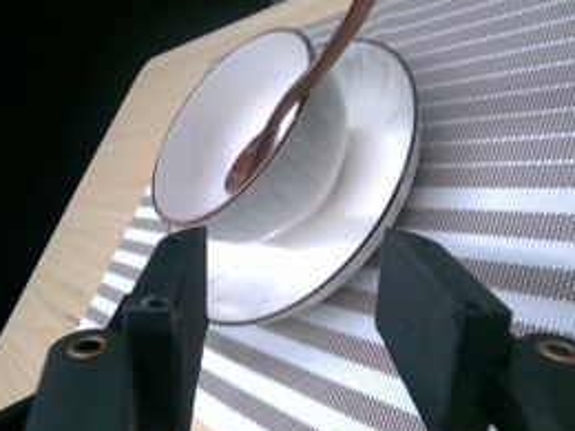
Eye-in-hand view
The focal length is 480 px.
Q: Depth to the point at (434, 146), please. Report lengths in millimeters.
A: 250 millimeters
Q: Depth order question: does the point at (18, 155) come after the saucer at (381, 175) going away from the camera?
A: yes
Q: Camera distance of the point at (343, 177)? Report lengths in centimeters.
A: 27.2 centimeters
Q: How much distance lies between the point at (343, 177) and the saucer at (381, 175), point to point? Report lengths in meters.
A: 0.025 meters
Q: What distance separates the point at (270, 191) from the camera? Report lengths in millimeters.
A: 213 millimeters
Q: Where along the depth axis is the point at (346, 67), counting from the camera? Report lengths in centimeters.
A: 29.5 centimeters
